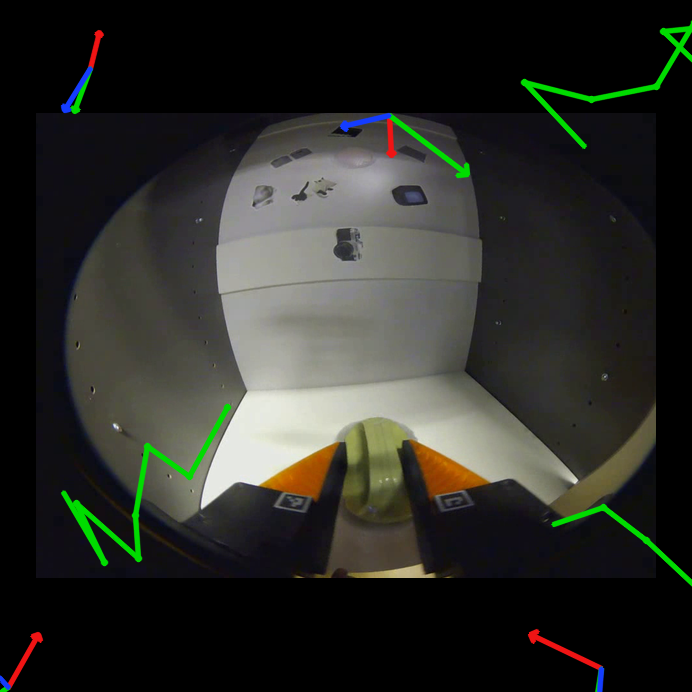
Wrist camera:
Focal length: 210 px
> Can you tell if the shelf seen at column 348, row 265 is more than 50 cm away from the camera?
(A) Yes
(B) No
B
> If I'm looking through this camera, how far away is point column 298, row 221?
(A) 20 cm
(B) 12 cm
A
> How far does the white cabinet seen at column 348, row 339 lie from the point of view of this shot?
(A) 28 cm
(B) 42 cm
A
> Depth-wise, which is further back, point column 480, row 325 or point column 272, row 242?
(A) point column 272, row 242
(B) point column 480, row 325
B
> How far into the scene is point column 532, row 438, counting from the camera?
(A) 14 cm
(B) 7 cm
A
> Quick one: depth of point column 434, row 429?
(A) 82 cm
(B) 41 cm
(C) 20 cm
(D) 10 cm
C
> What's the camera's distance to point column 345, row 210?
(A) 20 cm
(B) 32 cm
A
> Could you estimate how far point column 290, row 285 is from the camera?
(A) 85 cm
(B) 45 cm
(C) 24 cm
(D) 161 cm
C
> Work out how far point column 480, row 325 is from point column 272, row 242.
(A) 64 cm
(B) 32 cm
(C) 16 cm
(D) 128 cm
B
